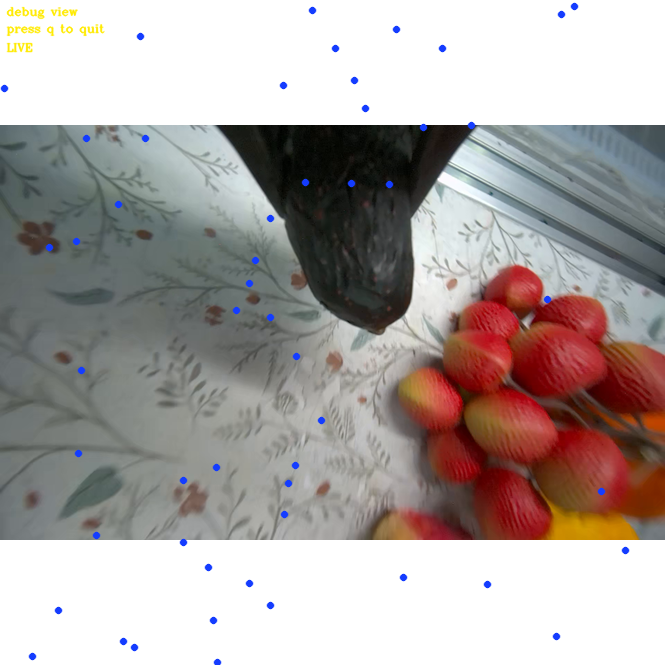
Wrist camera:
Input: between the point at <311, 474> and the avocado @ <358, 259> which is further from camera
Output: Out of the point at <311, 474> and the avocado @ <358, 259>, the one further from the camera is the point at <311, 474>.
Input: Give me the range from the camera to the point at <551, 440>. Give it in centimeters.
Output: The camera is separated from the point at <551, 440> by 11.2 cm.
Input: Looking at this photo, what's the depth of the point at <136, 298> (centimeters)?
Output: From where the picture was taken, the point at <136, 298> is about 13.8 cm away.
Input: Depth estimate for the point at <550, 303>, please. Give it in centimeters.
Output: From the viewpoint of this photo, the point at <550, 303> is 15.1 cm away.
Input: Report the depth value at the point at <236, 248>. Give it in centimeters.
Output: From the lens, the point at <236, 248> is about 15.1 cm away.
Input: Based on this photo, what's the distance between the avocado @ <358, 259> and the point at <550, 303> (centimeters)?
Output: The actual distance between the avocado @ <358, 259> and the point at <550, 303> is close to 15.3 cm.
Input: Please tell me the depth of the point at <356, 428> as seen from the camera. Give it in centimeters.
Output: The range from the camera to the point at <356, 428> is 16.2 cm.
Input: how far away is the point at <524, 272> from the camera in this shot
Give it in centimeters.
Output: The camera is separated from the point at <524, 272> by 16.5 cm.
